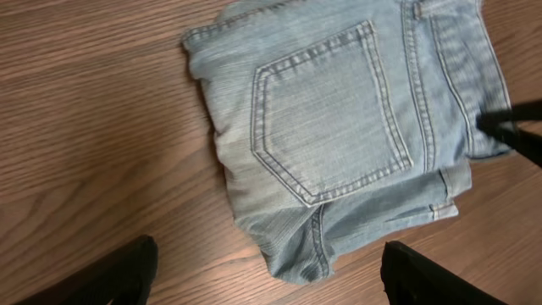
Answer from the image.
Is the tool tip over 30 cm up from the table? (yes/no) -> no
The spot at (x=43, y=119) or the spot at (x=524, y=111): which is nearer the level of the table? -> the spot at (x=43, y=119)
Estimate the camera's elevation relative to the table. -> 26.2 cm
